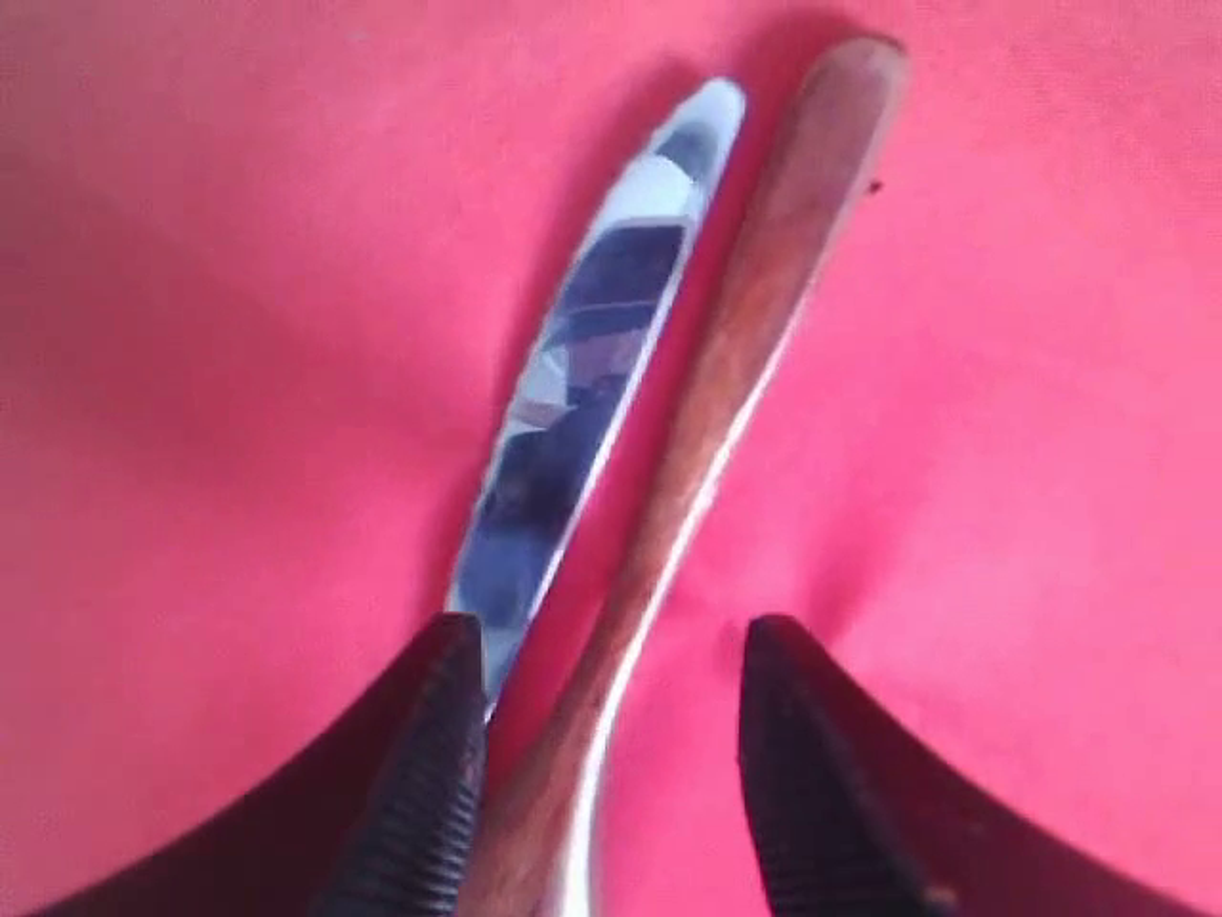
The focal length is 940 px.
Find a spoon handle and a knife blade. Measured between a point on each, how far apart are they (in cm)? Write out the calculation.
Spoon handle: at (745, 325), depth ≈ 13.9 cm
Knife blade: at (592, 363), depth ≈ 14.1 cm
Difference in the image plane ≈ 2.3 cm
Depth difference = 14.1 − 13.9 = 0.2 cm
Distance = √(difference in the image plane² + depth difference²) = √(2.3² + 0.2²) = 2.3 cm
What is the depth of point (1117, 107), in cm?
13.4
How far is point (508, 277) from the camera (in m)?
0.140
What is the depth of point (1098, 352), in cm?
13.8
